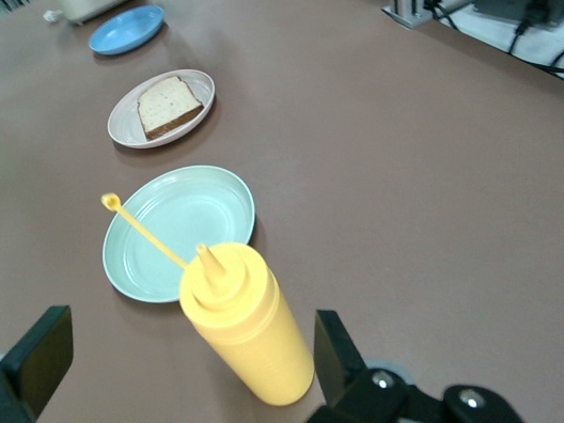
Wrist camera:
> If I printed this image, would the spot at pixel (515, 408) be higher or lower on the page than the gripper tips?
lower
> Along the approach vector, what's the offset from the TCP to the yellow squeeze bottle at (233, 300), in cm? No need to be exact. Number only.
8
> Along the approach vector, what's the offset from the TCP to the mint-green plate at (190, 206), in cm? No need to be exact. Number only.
38
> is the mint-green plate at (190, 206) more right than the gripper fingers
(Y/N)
N
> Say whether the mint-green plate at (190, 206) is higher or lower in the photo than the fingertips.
higher
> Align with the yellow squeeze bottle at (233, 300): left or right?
right
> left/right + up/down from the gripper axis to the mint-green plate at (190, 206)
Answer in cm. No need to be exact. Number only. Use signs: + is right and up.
[-3, -3]
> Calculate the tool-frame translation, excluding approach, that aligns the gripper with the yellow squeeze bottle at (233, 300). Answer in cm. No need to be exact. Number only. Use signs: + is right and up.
[2, -3]
